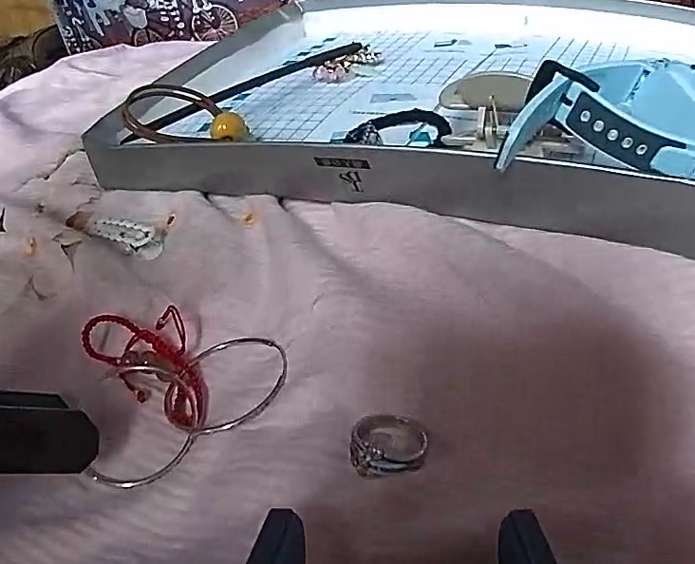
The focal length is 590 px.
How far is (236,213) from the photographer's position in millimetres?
266

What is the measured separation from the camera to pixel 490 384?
0.155 metres

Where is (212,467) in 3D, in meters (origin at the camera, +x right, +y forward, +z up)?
(-0.039, 0.156, -0.051)

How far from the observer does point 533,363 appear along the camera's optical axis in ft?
0.512

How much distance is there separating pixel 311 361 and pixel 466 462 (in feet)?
0.200

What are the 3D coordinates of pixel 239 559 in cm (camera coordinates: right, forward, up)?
(-2.8, 12.9, -6.6)

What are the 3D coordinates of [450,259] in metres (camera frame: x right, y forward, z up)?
(0.035, 0.197, 0.008)

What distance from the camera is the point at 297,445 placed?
0.508 ft

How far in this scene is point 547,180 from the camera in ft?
0.615

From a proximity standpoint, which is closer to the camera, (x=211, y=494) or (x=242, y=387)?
(x=211, y=494)

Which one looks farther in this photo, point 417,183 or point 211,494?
point 417,183

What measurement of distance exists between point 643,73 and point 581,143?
4.6 centimetres

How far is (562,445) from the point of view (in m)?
0.134

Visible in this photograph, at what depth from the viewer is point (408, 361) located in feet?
0.553

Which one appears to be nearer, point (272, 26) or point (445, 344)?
point (445, 344)

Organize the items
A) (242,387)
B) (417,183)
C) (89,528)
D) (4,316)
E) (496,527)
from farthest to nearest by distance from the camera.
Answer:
(4,316)
(417,183)
(242,387)
(89,528)
(496,527)

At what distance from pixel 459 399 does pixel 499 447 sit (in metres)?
0.020

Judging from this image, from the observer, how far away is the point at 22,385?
0.678 feet

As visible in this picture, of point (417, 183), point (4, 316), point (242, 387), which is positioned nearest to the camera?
point (242, 387)

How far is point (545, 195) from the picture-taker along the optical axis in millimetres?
191

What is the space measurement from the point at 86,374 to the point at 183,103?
230 millimetres

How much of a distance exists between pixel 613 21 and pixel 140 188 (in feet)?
1.054

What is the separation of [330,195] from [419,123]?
0.076 meters
